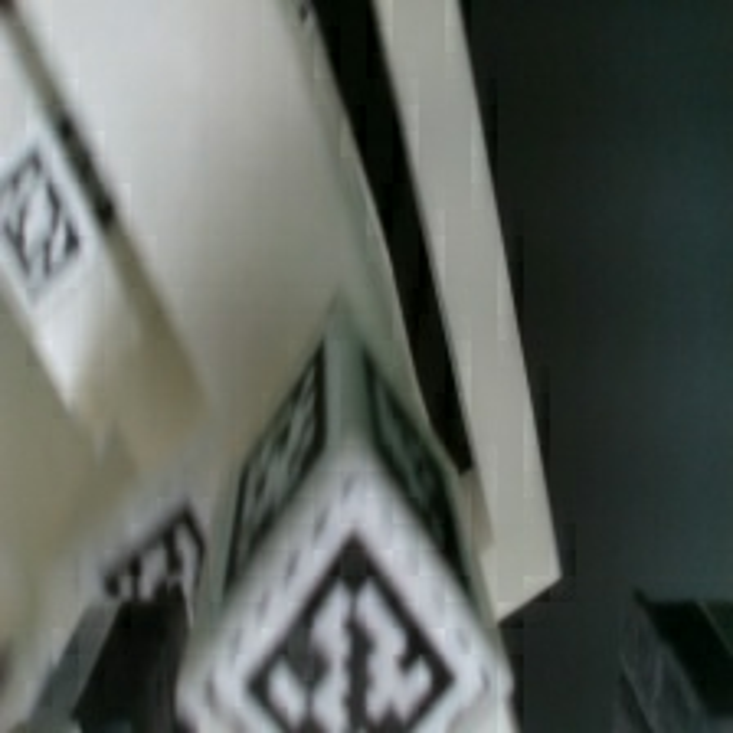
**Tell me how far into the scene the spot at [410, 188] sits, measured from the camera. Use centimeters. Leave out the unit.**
18.3

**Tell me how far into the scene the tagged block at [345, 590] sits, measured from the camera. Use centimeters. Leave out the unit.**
6.7

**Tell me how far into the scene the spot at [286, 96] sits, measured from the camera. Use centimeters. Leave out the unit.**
8.2

